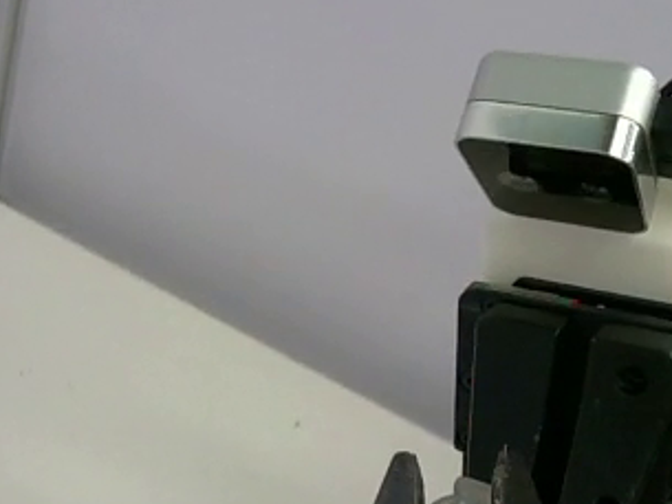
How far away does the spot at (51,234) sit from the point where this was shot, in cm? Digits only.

89.9

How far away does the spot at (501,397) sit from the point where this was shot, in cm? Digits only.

20.9

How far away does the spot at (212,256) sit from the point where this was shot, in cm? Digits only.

92.0

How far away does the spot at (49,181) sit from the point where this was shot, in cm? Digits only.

97.2

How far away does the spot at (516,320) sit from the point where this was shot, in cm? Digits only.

20.8

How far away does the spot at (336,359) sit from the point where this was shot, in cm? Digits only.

89.7

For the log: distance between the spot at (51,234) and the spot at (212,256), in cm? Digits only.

15.2

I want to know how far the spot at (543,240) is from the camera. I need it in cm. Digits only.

22.1

